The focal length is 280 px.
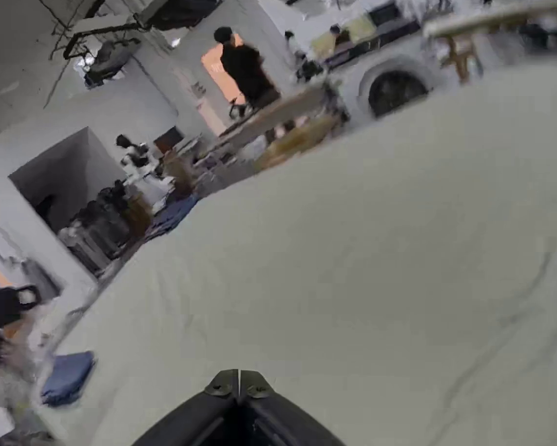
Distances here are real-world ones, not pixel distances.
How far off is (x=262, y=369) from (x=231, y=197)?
84.2 cm

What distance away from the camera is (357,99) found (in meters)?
1.38

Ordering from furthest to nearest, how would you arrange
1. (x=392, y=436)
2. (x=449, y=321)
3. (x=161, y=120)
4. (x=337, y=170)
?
1. (x=161, y=120)
2. (x=337, y=170)
3. (x=449, y=321)
4. (x=392, y=436)

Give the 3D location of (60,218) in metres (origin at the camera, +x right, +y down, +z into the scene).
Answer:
(-5.169, -0.250, 5.232)

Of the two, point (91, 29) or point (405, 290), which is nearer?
point (405, 290)

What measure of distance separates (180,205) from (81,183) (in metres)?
5.41

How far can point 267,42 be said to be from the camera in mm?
5337

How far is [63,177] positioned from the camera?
5.02 meters

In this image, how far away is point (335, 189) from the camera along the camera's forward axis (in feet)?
2.18

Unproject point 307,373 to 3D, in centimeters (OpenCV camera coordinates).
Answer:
(3.9, 17.5, 29.6)

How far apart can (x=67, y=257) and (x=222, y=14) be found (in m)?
5.83

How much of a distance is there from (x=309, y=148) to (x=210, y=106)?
5.50 meters

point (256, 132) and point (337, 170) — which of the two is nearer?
point (337, 170)

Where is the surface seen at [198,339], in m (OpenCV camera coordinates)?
(-0.141, 0.207, 0.450)

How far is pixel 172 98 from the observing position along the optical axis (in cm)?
570.4

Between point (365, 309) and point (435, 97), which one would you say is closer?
point (365, 309)

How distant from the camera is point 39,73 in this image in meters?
4.75

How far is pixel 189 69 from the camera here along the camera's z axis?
585.7 cm

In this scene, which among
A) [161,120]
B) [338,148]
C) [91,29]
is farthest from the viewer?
[161,120]

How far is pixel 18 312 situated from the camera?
244 millimetres

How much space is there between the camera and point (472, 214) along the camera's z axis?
0.36m

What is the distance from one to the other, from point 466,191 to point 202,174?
15.731ft

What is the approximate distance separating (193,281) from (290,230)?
0.27 meters
